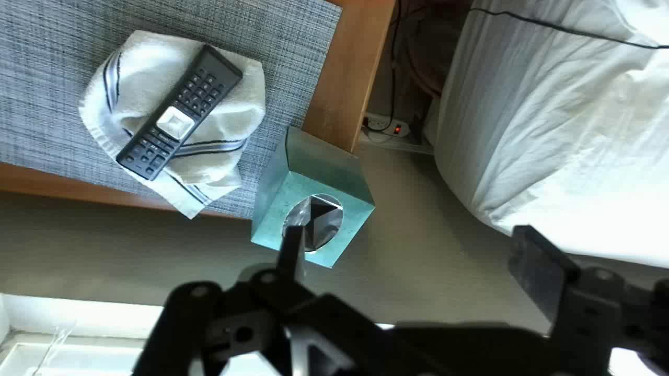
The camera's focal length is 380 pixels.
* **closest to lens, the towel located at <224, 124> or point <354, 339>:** point <354, 339>
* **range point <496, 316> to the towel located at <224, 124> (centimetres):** 54.5
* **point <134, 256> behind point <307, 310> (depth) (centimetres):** 50.7
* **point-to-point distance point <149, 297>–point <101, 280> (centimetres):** 7.5
